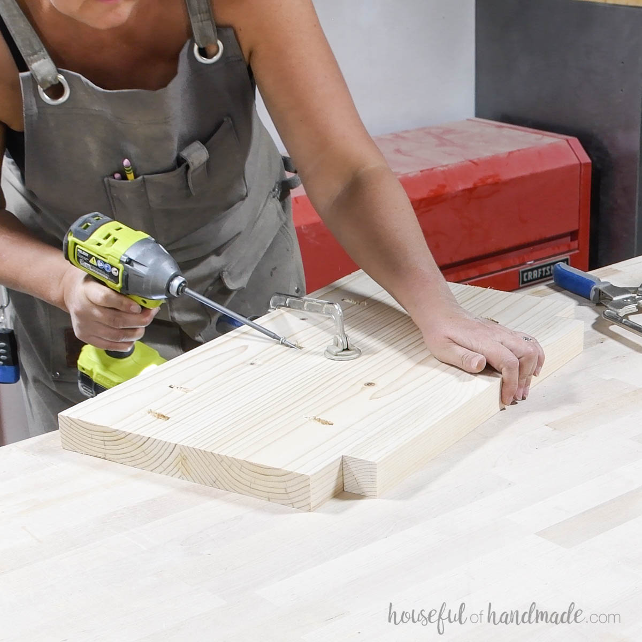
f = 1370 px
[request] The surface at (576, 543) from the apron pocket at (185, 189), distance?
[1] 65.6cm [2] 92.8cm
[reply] [1] 65.6cm
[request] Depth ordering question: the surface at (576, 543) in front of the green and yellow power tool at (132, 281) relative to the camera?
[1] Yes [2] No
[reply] [1] Yes
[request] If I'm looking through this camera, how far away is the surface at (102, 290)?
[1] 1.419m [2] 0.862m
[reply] [1] 1.419m
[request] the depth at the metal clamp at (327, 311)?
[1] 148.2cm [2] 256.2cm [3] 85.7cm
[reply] [1] 148.2cm
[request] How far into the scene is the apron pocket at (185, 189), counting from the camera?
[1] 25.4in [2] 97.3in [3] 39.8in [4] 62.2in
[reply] [4] 62.2in
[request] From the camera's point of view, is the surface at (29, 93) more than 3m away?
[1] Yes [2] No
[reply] [2] No
